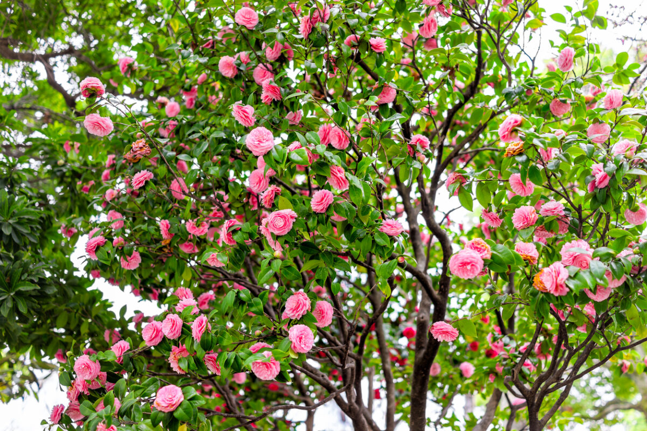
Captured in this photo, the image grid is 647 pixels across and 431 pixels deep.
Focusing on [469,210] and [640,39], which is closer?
[469,210]

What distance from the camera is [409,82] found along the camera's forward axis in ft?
6.71

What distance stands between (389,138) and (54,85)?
3.21 meters

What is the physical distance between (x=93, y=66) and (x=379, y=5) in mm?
2519

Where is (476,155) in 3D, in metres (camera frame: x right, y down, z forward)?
(1.02, -0.40, 3.08)

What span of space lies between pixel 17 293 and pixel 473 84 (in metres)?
2.43

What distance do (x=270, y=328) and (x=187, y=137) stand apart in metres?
0.96

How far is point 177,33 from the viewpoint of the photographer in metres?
2.63

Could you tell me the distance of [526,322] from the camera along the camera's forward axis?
9.00ft

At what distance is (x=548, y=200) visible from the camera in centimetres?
185

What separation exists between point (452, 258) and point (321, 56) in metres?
1.07

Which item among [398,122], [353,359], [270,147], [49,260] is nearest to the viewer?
[270,147]

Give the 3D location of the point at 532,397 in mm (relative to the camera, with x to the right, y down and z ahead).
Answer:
(904, 785, 1991)

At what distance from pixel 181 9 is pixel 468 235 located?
2345 mm

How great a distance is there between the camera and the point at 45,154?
283 cm

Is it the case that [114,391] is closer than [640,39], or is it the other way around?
[114,391]

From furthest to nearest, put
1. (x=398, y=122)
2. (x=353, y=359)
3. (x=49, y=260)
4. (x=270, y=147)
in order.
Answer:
1. (x=49, y=260)
2. (x=353, y=359)
3. (x=398, y=122)
4. (x=270, y=147)

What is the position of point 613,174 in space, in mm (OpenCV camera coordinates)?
(926, -132, 1475)

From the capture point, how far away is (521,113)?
91.9 inches

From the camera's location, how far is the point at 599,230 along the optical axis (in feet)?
6.11

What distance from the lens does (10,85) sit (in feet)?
13.2

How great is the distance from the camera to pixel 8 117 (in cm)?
273
